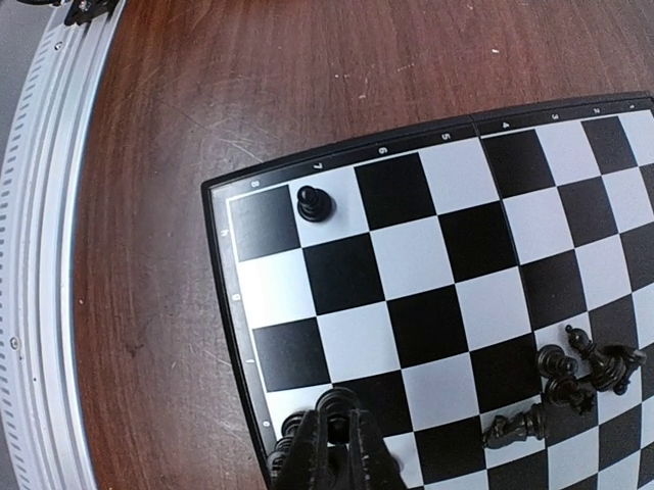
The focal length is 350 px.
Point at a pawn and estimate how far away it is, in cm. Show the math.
Position in the image: (314, 201)
Opposite edges: (315, 188), (315, 222)
Span in the image = 222 − 188 = 34 px
Physical span ≈ 1.5 cm
Depth = focal length × physical span / span in the image = 350 × 1.5 / 34 = 15.4 cm
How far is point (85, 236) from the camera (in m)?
0.20
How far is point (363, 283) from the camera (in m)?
0.15
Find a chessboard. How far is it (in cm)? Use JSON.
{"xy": [480, 234], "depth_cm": 14.7}
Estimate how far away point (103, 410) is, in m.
0.18
